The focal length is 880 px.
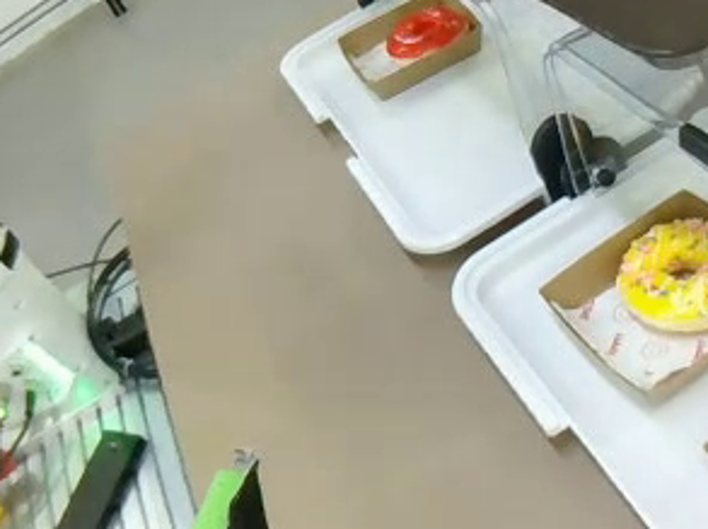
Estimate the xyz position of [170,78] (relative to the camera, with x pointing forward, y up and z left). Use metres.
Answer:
(3.216, 0.694, 0.701)

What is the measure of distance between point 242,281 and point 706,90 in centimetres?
49.1

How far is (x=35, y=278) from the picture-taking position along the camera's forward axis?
3.367ft

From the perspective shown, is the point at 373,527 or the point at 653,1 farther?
the point at 373,527

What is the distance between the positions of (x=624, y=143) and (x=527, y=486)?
0.302 meters

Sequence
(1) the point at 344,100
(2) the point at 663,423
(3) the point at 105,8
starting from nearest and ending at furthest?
(2) the point at 663,423 → (1) the point at 344,100 → (3) the point at 105,8

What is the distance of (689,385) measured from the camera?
54.7 cm

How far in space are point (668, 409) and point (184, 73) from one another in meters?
2.891

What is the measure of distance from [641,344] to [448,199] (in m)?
0.247

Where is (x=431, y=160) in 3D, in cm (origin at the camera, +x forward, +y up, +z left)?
(81.8, 9.8, -7.2)

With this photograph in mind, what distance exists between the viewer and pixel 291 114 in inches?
39.07

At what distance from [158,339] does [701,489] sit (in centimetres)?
52.5

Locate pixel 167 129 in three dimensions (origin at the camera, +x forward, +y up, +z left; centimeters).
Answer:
(110.0, 17.1, 24.0)

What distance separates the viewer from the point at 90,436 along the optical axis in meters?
0.998

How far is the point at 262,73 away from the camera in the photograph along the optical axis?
109.2cm

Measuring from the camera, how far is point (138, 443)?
3.106ft

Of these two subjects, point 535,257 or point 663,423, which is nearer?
point 663,423

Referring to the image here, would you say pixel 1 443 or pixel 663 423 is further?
pixel 1 443

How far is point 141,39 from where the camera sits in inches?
142.58

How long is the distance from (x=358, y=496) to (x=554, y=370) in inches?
6.54

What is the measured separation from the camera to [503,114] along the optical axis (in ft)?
2.692

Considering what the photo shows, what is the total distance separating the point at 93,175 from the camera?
2.962m

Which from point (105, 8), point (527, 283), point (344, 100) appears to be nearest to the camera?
point (527, 283)
